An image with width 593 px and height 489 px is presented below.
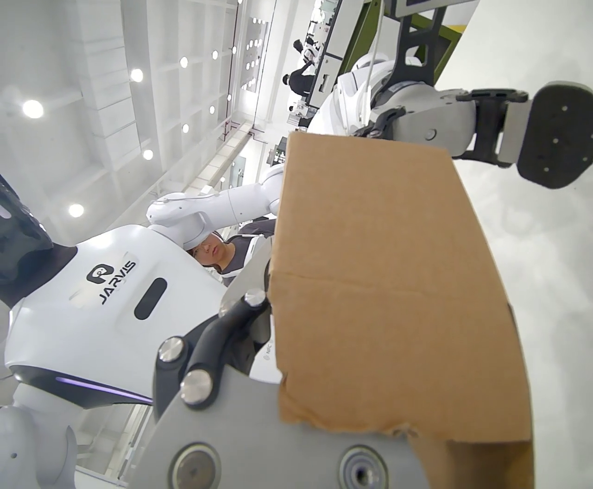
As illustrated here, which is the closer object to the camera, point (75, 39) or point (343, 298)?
point (343, 298)

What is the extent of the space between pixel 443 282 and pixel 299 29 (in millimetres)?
7878

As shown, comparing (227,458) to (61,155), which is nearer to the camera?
(227,458)

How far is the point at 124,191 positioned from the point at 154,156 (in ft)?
3.67

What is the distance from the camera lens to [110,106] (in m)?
3.80

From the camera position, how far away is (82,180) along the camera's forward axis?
147.48 inches

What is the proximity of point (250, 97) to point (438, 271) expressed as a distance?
26.240ft

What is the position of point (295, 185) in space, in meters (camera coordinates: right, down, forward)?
(0.003, -0.020, 0.090)

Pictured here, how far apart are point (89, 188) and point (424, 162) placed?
537.0 centimetres

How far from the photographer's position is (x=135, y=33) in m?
3.73

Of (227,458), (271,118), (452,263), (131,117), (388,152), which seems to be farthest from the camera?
(271,118)

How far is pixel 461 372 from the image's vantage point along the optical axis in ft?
0.18

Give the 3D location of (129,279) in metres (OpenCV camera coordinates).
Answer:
(-0.236, 0.070, 0.319)

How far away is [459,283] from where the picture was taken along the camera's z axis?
0.07 m

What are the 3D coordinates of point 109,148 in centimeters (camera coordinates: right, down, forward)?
(-338.7, -159.5, 402.8)

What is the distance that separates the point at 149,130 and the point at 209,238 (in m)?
5.33

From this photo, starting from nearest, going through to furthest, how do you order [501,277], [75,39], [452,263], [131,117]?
[452,263]
[501,277]
[75,39]
[131,117]

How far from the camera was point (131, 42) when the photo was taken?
12.396ft

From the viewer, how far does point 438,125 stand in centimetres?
15.4

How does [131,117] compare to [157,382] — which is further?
[131,117]

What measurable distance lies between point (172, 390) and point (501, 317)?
99 mm

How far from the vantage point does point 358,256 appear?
7.0 centimetres

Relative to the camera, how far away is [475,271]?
6.7cm
